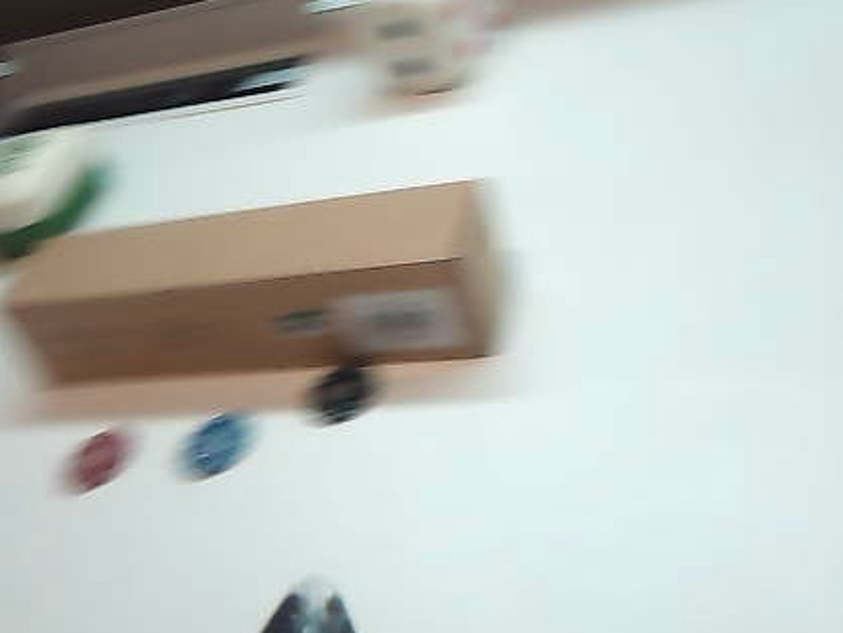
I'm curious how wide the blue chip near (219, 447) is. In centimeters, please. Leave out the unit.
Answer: 4.3
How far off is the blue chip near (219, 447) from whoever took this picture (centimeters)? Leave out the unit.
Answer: 48.3
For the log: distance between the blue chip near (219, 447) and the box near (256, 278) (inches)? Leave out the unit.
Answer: 3.6
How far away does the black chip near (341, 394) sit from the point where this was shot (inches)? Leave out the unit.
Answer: 19.0
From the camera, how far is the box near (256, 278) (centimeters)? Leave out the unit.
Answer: 47.3
